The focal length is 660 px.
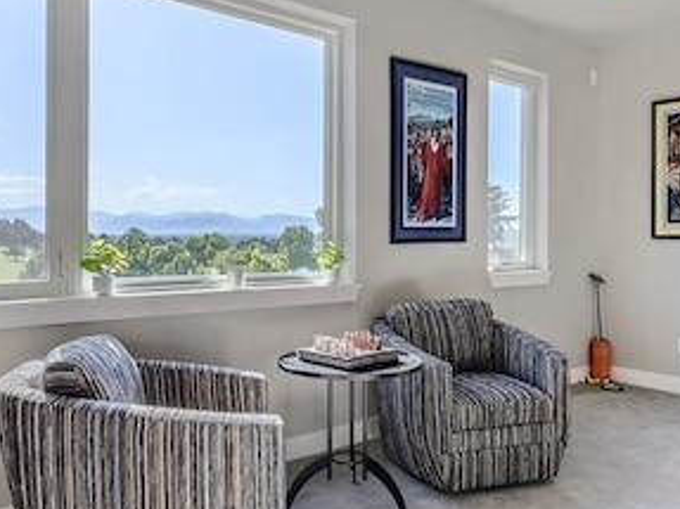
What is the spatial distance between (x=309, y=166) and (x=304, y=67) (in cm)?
54

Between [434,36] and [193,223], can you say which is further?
[434,36]

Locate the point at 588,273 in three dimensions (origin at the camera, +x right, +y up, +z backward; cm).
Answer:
(197, -15, -529)

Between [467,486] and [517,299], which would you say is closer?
[467,486]

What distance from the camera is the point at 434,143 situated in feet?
13.4

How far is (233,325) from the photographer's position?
322cm

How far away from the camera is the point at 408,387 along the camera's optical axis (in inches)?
121

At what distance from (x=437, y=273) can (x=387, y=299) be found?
1.49ft

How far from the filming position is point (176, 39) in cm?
311

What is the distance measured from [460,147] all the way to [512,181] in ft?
2.53

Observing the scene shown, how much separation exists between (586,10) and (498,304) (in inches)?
81.5

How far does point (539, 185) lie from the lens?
4949 mm

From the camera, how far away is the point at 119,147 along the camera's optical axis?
2.92 metres

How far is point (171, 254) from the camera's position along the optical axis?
3101 millimetres

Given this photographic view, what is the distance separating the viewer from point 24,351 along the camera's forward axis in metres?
2.56

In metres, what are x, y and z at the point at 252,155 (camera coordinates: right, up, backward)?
(-0.45, 0.51, -3.38)

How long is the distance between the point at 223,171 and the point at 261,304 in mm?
684

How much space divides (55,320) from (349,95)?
197cm

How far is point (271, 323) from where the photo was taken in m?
3.36

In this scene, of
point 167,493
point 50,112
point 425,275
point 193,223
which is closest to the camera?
point 167,493

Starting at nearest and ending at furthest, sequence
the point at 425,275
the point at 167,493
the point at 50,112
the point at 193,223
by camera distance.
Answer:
the point at 167,493
the point at 50,112
the point at 193,223
the point at 425,275

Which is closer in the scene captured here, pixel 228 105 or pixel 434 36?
pixel 228 105

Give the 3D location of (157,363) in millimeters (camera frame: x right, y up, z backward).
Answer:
(-729, -432, -2637)
